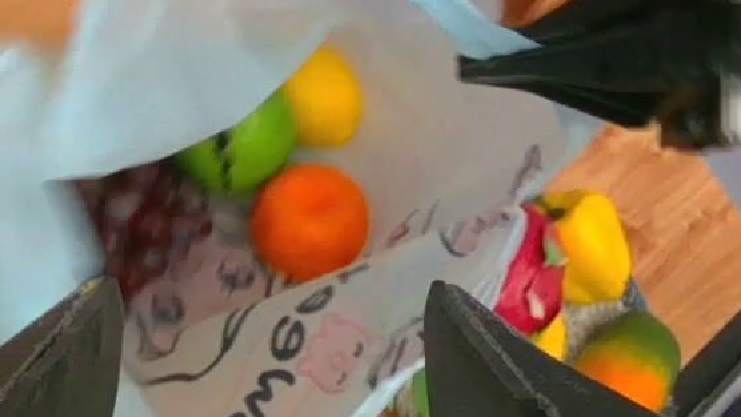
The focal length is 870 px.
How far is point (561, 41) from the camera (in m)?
0.312
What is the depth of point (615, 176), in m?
0.787
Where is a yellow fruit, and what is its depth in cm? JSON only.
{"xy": [327, 123], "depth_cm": 50.2}
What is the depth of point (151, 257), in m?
0.495
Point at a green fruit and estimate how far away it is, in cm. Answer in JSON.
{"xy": [244, 152], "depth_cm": 51.1}
